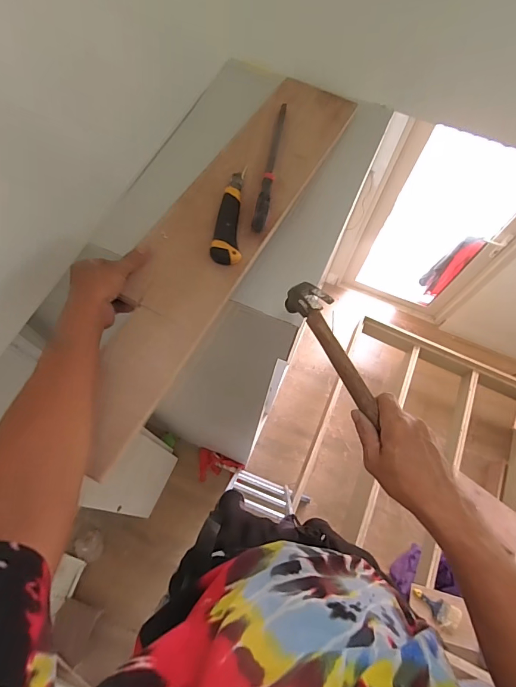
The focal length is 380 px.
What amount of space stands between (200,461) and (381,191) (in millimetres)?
1883

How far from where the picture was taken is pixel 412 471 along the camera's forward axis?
38.6cm

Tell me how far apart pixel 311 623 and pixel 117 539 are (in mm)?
2273

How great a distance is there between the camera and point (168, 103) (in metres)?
0.660

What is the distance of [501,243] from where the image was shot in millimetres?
2079

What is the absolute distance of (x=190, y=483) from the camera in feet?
7.697

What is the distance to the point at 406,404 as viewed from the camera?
2323mm

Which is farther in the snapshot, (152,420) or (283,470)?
(283,470)

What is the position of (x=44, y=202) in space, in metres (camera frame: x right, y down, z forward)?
(-0.289, -0.190, 0.515)

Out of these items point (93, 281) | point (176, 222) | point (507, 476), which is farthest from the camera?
point (507, 476)

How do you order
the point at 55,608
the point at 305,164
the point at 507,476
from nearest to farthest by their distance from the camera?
1. the point at 305,164
2. the point at 55,608
3. the point at 507,476

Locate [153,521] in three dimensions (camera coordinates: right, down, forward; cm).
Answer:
(-62.7, 106.7, 228.7)

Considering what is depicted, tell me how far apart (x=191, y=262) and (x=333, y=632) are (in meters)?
0.438

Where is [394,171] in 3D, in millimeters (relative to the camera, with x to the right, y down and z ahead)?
(693, -878, 1941)

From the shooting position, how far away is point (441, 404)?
2.265 m

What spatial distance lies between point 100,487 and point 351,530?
4.570ft

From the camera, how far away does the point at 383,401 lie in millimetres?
433

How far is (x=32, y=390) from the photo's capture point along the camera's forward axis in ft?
1.172

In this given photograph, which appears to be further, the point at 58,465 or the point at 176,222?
the point at 176,222

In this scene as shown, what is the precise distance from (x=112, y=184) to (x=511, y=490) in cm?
262.5

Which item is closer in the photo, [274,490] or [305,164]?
[305,164]

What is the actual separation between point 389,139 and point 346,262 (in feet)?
3.120

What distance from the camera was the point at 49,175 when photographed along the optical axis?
1.692 ft
